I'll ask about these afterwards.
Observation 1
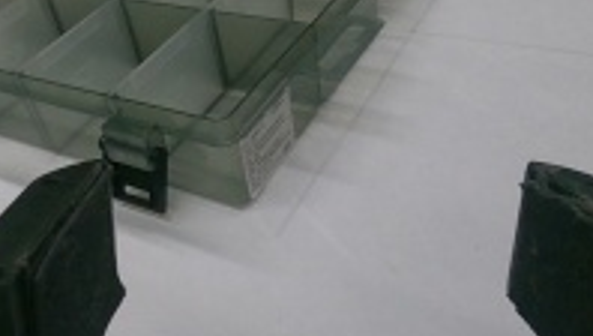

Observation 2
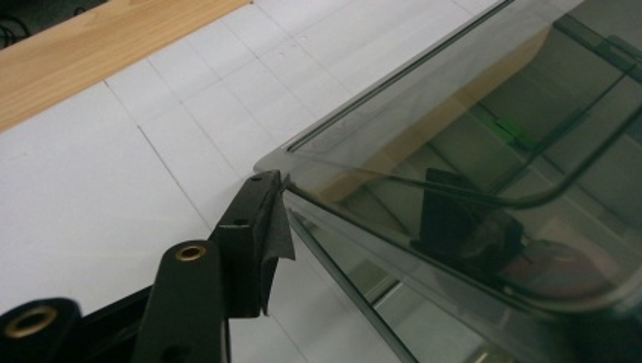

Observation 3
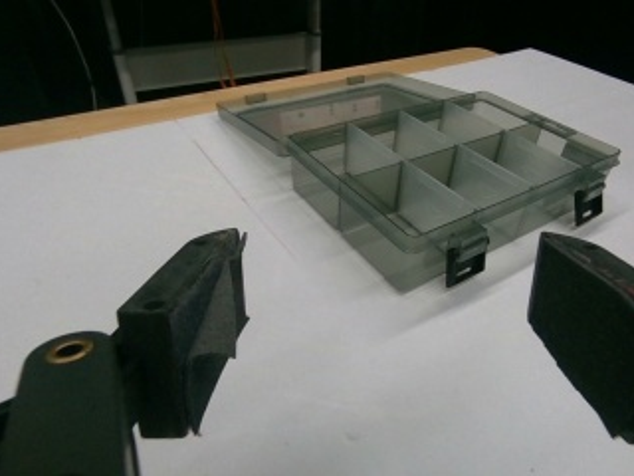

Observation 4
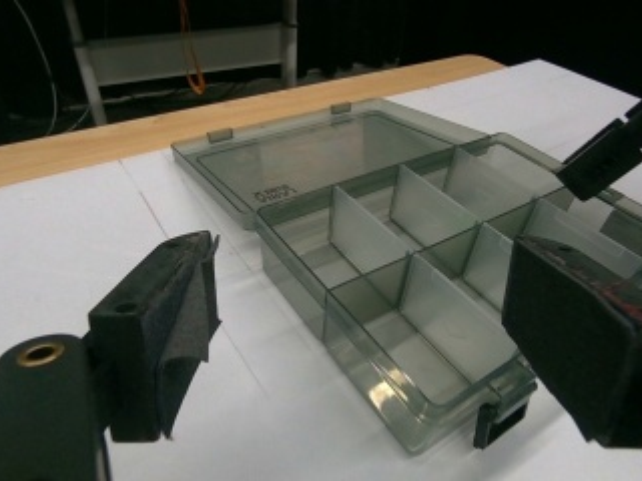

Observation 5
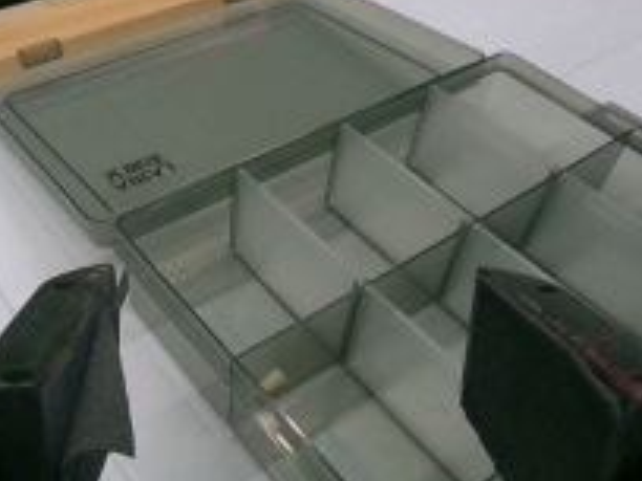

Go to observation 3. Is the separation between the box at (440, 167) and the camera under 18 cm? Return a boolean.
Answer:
false
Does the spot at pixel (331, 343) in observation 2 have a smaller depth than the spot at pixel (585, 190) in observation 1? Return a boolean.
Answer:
false
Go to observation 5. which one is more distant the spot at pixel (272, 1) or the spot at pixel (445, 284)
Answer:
the spot at pixel (272, 1)
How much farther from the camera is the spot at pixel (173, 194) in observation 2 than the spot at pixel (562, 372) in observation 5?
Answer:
10.6 cm
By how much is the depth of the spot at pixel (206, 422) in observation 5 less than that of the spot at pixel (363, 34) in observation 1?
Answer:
3.8 cm
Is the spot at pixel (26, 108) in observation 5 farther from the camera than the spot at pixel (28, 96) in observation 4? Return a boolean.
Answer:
false
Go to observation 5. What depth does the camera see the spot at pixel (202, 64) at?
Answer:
34.9 cm
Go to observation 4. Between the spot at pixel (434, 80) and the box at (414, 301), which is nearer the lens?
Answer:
the box at (414, 301)
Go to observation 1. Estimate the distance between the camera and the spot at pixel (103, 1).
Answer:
29.0 cm
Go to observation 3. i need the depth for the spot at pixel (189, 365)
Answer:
7.1 cm
